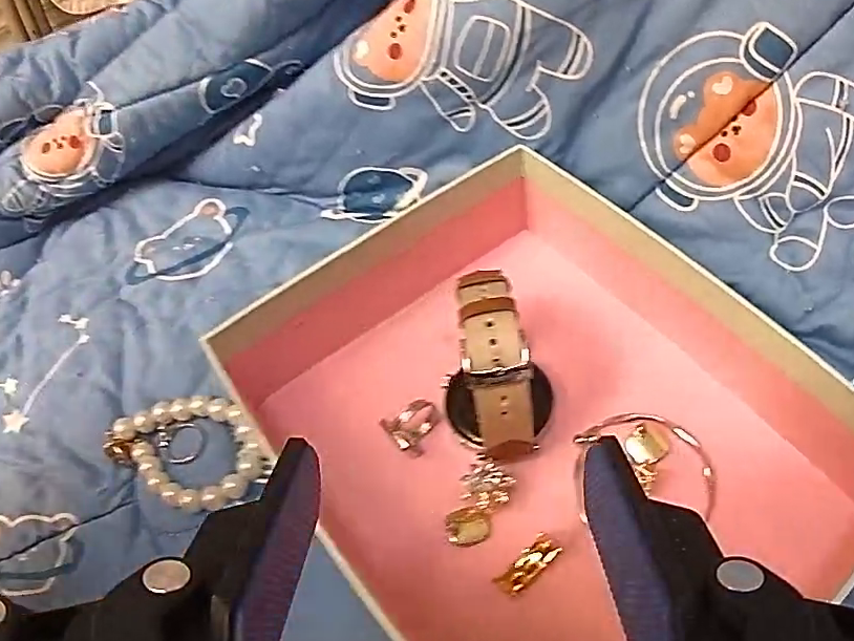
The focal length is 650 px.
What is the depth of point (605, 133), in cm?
25.9
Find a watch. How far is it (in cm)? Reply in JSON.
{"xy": [499, 376], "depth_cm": 18.9}
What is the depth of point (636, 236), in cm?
22.9
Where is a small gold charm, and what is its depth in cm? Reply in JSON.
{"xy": [540, 551], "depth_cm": 19.7}
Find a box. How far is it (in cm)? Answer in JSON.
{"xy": [627, 323], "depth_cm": 25.5}
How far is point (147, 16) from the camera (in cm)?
33.1
